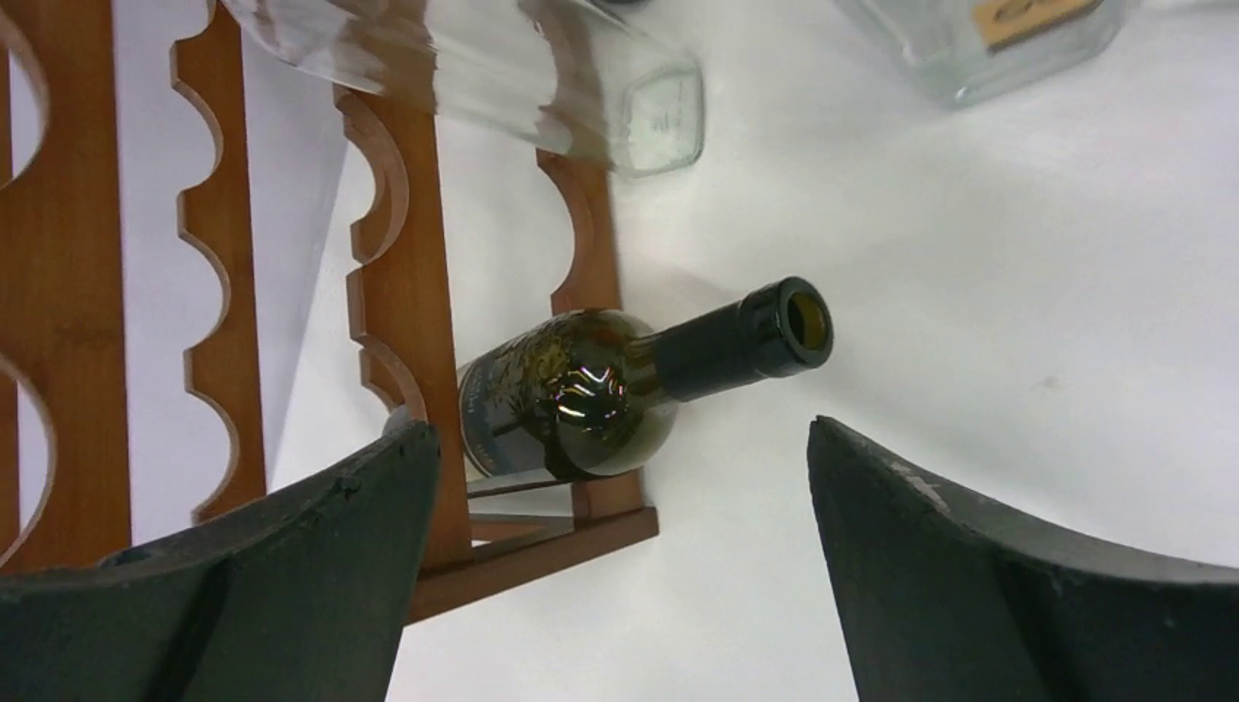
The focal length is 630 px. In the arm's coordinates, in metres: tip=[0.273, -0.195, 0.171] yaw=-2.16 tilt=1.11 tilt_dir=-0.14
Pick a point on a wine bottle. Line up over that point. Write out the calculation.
Wine bottle: at (574, 394)
Going straight down, the gripper lands at: (865, 411)
Error right in the image: about -0.081 m
Error up in the image: about 0.008 m
Image right, in the arm's axes = (cos(yaw), sin(yaw)) = (cos(-2.16), sin(-2.16)) = (-0.556, -0.831)
Image up, in the arm's axes = (-sin(yaw), cos(yaw)) = (0.831, -0.556)
Move = error right * image right + error up * image up = -0.081 * (-0.556, -0.831) + 0.008 * (0.831, -0.556) = (0.052, 0.063) m
Target = tip + move = (0.273, -0.195) + (0.052, 0.063) = (0.325, -0.132) m
Length of the move = sqrt(0.052^2 + 0.063^2) = 0.082 m
Lined up before the move (within 0.02 m)? 0.082 >= 0.02, so no
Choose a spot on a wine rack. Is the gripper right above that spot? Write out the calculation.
Wine rack: at (62, 310)
Going straight down, the gripper lands at: (865, 411)
Error right in the image: about -0.123 m
Error up in the image: about 0.032 m
Image right, in the arm's axes = (cos(yaw), sin(yaw)) = (cos(-2.16), sin(-2.16)) = (-0.556, -0.831)
Image up, in the arm's axes = (-sin(yaw), cos(yaw)) = (0.831, -0.556)
Move = error right * image right + error up * image up = -0.123 * (-0.556, -0.831) + 0.032 * (0.831, -0.556) = (0.095, 0.084) m
Target = tip + move = (0.273, -0.195) + (0.095, 0.084) = (0.368, -0.111) m
Length of the move = sqrt(0.095^2 + 0.084^2) = 0.127 m
Lined up (within 0.02 m)? 0.127 >= 0.02, so no
